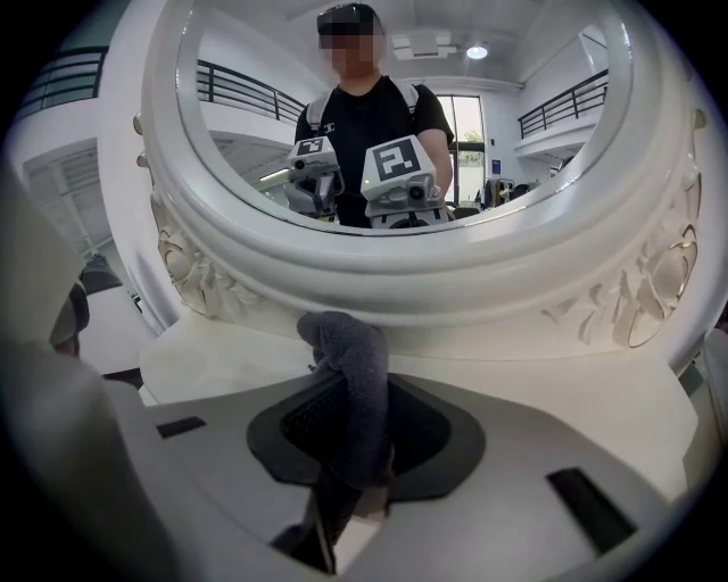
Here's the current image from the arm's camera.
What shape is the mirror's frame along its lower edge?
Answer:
Curved and rounded
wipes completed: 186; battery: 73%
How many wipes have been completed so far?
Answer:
186 wipes
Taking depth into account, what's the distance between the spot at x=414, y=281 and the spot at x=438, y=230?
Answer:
38mm.
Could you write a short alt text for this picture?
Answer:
A fisheye view of a gripper holding a dark cloth in front of an ornate white mirror that reflects a person with two handheld devices.
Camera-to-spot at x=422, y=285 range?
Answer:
83mm.
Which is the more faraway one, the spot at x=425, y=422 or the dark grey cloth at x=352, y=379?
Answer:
The dark grey cloth at x=352, y=379.
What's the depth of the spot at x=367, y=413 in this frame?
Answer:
86mm.
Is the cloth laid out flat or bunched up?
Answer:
It is bunched up and pinched in the gripper.
